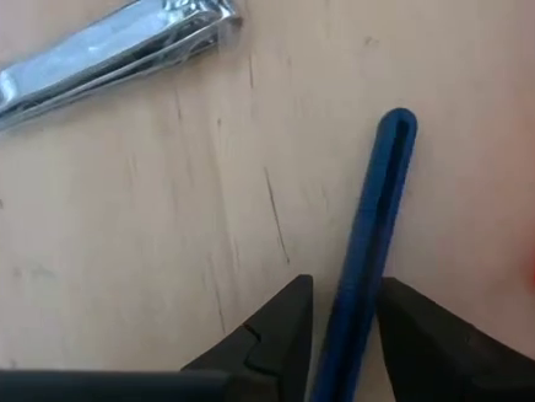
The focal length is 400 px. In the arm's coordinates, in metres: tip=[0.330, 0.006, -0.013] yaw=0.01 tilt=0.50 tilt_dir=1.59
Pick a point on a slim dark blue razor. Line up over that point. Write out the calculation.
Slim dark blue razor: pixel (366, 234)
Where the gripper would land: (353, 292)
Offset right in the image ≈ 0.002 m
Offset up in the image ≈ 0.015 m
Image right, in the arm's axes = (cos(yaw), sin(yaw)) = (cos(0.01), sin(0.01)) = (1.000, 0.010)
Image up, in the arm's axes = (-sin(yaw), cos(yaw)) = (-0.010, 1.000)
Move = offset right × image right + offset up × image up = 0.002 × (1.000, 0.010) + 0.015 × (-0.010, 1.000) = (0.002, 0.015) m
Goal = tip + move = (0.330, 0.006) + (0.002, 0.015) = (0.332, 0.021) m
Length of the move = √(0.002² + 0.015²) = 0.015 m
Lined up before the move (within 0.02 m)? 0.015 < 0.02, so yes
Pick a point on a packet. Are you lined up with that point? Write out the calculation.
Packet: pixel (109, 55)
Where the gripper would land: (353, 292)
Offset right in the image ≈ -0.066 m
Offset up in the image ≈ 0.063 m
Image right, in the arm's axes = (cos(yaw), sin(yaw)) = (cos(0.01), sin(0.01)) = (1.000, 0.010)
Image up, in the arm's axes = (-sin(yaw), cos(yaw)) = (-0.010, 1.000)
Move = offset right × image right + offset up × image up = -0.066 × (1.000, 0.010) + 0.063 × (-0.010, 1.000) = (-0.067, 0.062) m
Goal = tip + move = (0.330, 0.006) + (-0.067, 0.062) = (0.263, 0.068) m
Length of the move = √((-0.067)² + 0.062²) = 0.091 m
Lined up (within 0.02 m)? 0.091 ≥ 0.02, so no
